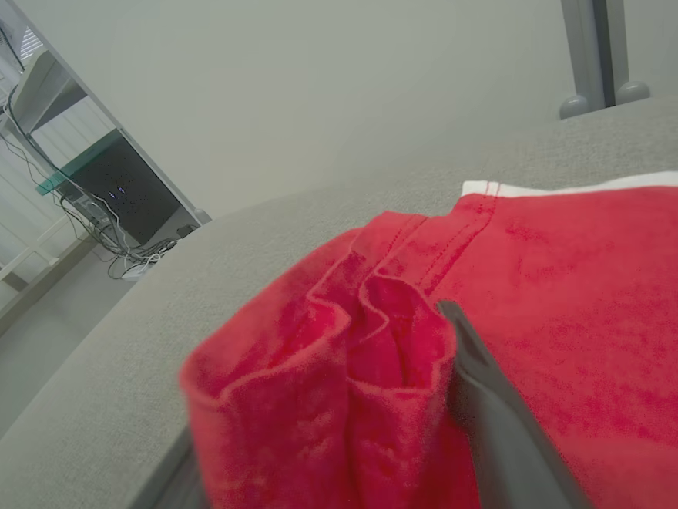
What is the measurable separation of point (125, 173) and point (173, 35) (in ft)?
3.989

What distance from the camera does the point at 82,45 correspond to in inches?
34.40

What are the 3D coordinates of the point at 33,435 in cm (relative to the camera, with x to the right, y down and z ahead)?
(-26.8, 15.9, 33.0)

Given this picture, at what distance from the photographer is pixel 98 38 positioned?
842 mm

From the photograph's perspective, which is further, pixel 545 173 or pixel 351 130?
pixel 351 130

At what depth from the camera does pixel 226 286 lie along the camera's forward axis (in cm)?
34.3

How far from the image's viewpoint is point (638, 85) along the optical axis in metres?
0.497

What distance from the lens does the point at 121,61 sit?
2.834 feet

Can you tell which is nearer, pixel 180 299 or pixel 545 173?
pixel 545 173

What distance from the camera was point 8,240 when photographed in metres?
2.336

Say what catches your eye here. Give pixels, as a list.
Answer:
- garment [674,301]

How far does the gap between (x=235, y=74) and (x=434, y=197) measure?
2.095 ft

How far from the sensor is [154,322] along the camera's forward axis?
36.5 cm

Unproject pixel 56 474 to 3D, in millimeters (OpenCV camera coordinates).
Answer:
(-199, 155, 262)

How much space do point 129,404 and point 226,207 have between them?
856 mm

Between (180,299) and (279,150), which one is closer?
(180,299)

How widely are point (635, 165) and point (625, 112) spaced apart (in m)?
0.081

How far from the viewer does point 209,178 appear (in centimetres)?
103.2
